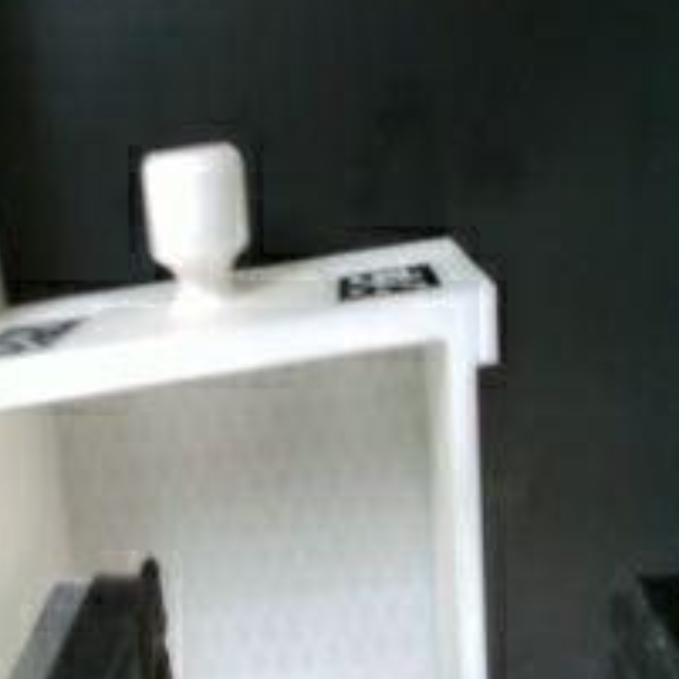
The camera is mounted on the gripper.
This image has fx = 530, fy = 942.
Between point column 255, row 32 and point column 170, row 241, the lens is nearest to point column 170, row 241.
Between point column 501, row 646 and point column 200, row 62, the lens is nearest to point column 200, row 62.
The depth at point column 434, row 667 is 14.5 centimeters.
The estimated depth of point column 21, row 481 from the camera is 13.3 centimeters.
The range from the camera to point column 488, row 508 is 14.3 centimeters.
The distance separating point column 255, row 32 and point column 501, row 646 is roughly 11.3 centimeters.
